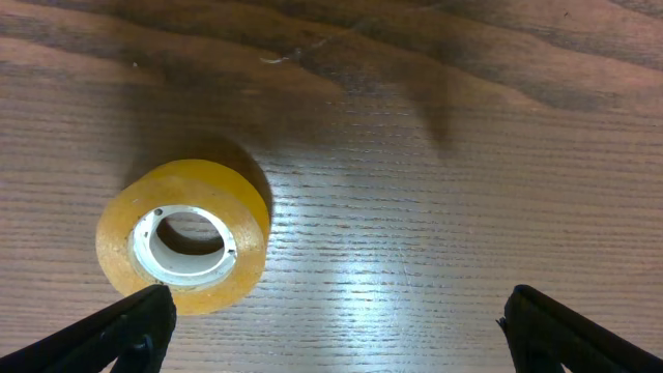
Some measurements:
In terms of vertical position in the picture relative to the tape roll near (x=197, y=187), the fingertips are further down.
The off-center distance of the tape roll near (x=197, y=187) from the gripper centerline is 4.2 centimeters left.
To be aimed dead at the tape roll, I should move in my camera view up.
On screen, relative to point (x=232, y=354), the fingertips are higher.
